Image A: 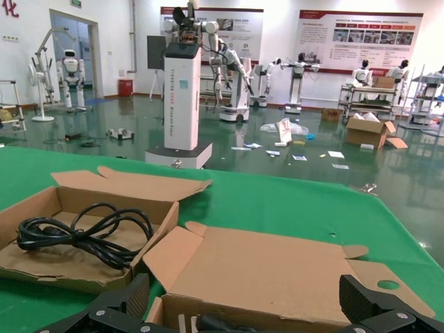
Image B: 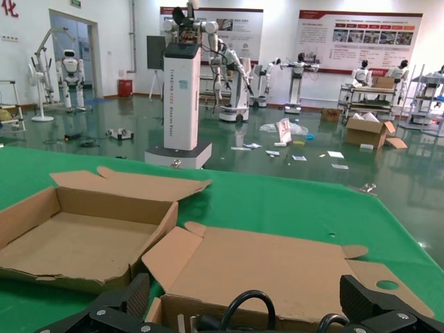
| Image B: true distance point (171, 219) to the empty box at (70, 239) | 0.6ft. |
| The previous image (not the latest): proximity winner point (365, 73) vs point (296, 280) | Point (296, 280). |
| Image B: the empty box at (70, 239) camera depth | 1.5ft. |
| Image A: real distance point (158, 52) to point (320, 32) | 12.6ft. |
